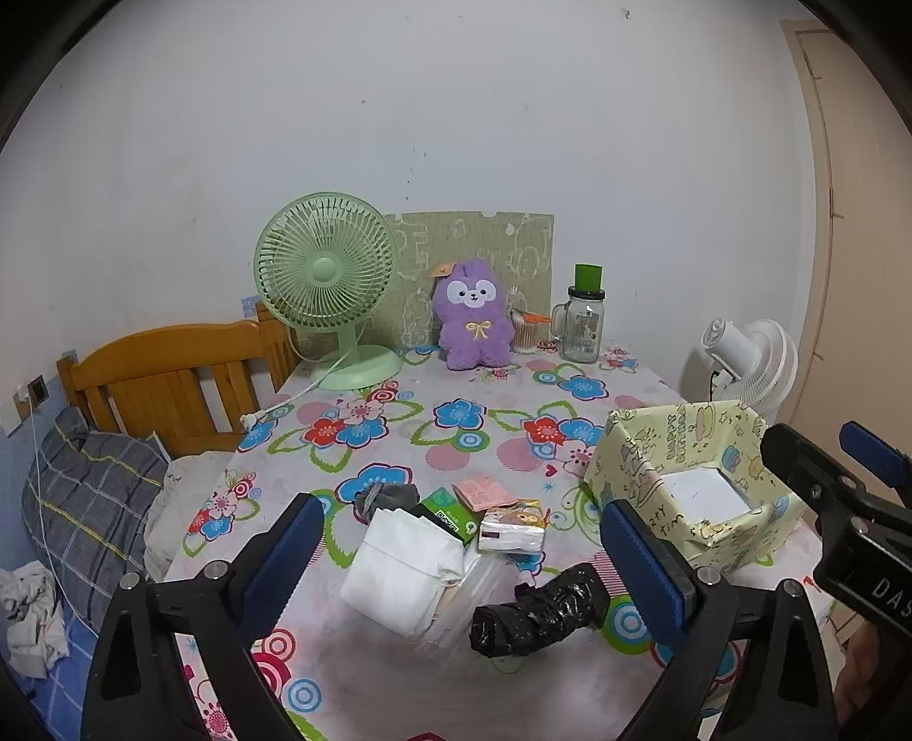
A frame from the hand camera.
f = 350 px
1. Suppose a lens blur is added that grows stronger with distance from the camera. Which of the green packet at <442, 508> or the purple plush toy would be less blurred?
The green packet
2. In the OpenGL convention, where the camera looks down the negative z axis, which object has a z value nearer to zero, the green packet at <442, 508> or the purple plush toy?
The green packet
